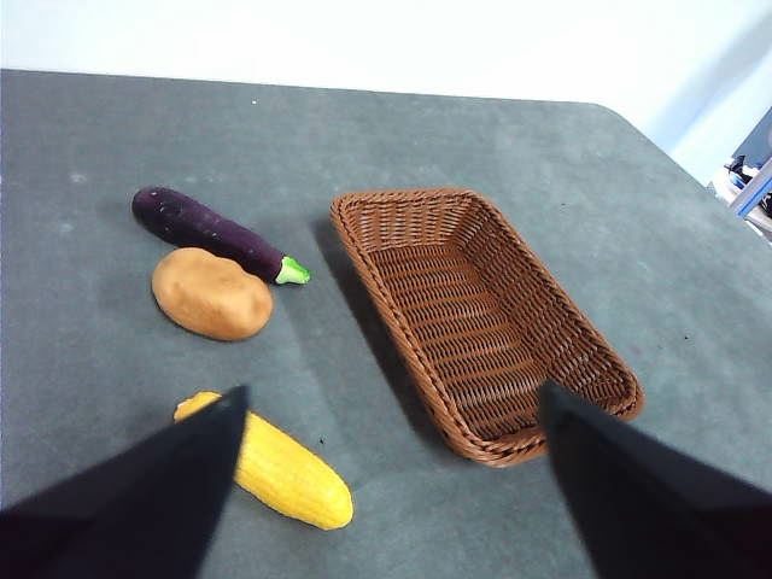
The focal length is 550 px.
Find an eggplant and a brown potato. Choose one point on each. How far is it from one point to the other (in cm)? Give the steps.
Eggplant: pixel (183, 222), depth ~ 48.8 cm
Brown potato: pixel (221, 302), depth ~ 41.4 cm
Difference across the image ~ 8.9 cm
Depth difference = 48.8 - 41.4 = 7.4 cm
Distance = sqrt(difference across the image**2 + depth difference**2) = sqrt(8.9**2 + 7.4**2) = 11.6 cm
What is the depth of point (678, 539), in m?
0.081
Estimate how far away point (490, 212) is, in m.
0.597
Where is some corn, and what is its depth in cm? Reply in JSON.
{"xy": [278, 469], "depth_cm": 35.1}
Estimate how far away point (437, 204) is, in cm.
59.2
